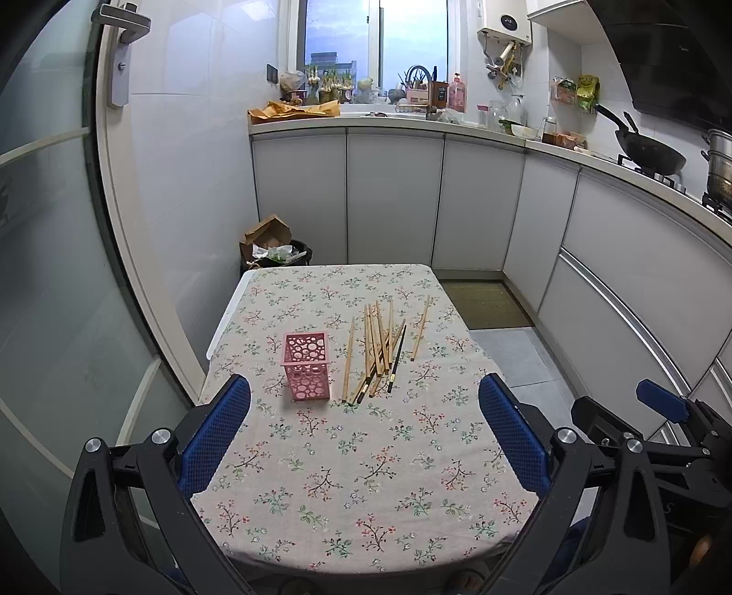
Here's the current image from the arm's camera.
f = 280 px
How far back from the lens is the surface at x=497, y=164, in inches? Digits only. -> 41.6
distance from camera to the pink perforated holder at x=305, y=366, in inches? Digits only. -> 17.1
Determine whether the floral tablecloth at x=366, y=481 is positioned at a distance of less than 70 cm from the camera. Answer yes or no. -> yes
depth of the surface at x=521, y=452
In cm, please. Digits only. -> 7.4
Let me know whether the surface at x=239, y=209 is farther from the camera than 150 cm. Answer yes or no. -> no
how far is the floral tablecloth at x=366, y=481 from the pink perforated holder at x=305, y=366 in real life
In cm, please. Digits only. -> 20.3
